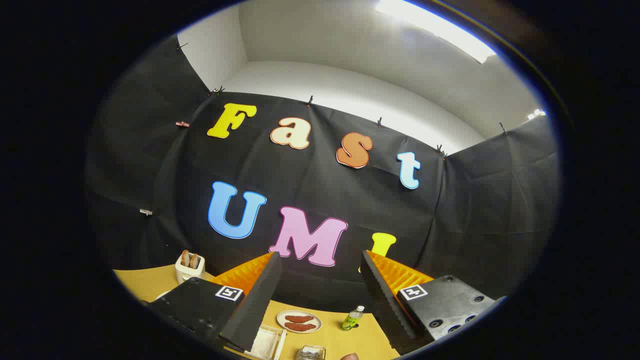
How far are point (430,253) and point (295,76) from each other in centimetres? 240.1 centimeters.
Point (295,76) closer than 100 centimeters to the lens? No.
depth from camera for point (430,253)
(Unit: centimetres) 74.9 centimeters.
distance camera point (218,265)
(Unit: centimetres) 65.9 centimeters.
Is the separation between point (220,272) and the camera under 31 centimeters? No.
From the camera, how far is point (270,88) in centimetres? 148.5 centimeters.
